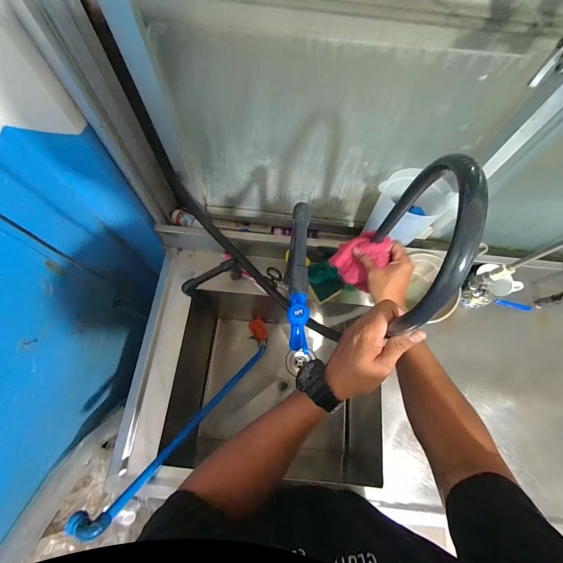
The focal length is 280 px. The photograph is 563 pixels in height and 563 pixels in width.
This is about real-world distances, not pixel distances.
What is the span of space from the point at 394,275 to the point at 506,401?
0.513 m

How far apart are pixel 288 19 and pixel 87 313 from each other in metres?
0.836

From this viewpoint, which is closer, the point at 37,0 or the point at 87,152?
the point at 37,0

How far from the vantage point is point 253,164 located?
26.07 inches

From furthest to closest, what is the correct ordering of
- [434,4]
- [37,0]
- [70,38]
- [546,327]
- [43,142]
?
[546,327] > [43,142] > [434,4] > [70,38] > [37,0]

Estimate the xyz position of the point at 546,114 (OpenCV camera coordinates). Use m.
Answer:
(0.412, -0.260, 0.430)

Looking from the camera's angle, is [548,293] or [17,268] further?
[548,293]

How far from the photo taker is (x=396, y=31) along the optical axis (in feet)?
1.773

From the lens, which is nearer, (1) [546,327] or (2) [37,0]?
(2) [37,0]

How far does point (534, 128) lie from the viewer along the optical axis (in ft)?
1.502

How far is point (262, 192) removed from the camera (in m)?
0.761

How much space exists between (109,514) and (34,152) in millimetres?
701

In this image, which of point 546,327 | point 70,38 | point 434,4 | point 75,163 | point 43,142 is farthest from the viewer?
point 546,327

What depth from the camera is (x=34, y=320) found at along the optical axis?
589 millimetres

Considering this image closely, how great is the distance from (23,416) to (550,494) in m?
1.182

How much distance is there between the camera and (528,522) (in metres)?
0.299

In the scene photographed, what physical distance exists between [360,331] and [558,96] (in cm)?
45.4

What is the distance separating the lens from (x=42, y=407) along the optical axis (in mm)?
643

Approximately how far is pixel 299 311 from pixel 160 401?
0.513m

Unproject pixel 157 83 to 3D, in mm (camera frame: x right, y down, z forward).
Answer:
(-224, -358, 502)

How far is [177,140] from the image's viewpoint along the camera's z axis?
2.049 ft

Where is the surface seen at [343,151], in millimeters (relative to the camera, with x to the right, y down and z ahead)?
(135, -284, 606)

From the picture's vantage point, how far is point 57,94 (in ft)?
1.428
